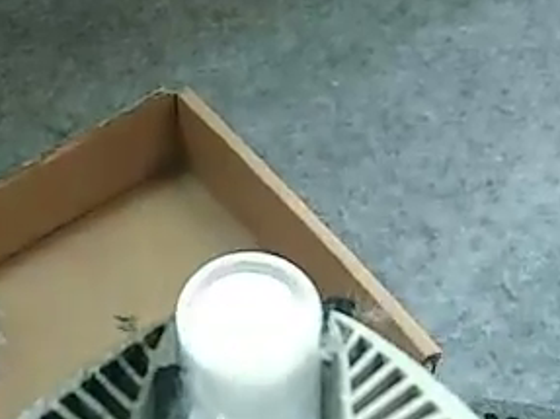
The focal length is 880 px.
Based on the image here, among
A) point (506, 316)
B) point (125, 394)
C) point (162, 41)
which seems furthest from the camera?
point (162, 41)

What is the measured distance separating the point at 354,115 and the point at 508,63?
0.249 feet

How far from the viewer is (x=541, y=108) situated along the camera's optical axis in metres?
0.388

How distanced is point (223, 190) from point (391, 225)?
68 mm

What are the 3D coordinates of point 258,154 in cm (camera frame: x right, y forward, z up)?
(-0.9, 37.3, 2.3)

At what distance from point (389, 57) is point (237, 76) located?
7.0 cm

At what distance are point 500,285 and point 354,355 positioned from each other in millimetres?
229

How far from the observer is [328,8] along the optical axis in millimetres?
424

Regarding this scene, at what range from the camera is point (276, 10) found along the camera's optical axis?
423mm

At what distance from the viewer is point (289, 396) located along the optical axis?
0.126m

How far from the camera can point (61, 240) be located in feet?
1.147

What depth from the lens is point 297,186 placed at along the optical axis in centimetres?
36.4

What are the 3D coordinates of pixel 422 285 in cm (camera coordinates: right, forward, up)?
(5.4, 33.8, -2.9)

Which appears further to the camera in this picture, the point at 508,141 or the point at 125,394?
the point at 508,141

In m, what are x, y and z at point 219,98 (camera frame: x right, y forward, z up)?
(-0.027, 0.392, 0.050)

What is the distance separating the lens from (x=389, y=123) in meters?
0.383

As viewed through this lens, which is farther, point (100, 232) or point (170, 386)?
point (100, 232)

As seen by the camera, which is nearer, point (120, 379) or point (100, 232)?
point (120, 379)

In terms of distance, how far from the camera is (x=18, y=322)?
328 mm

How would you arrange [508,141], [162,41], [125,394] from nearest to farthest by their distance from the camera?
[125,394], [508,141], [162,41]

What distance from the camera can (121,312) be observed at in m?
0.331

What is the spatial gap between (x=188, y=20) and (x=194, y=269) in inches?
5.45
